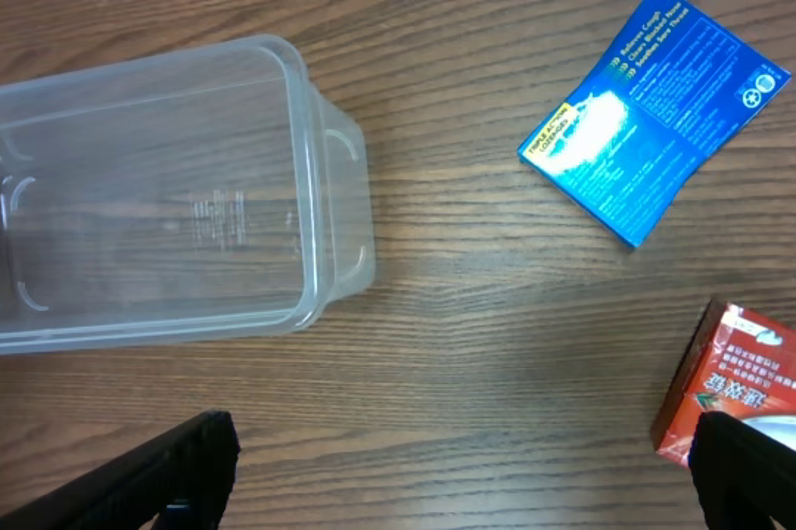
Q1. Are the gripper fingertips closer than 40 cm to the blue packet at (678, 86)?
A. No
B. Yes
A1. B

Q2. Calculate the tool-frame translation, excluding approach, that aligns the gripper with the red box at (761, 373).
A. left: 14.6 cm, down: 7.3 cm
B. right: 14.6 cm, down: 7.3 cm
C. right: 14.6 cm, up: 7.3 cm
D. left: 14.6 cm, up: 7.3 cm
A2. B

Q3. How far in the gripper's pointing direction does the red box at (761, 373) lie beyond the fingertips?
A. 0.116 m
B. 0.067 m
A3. A

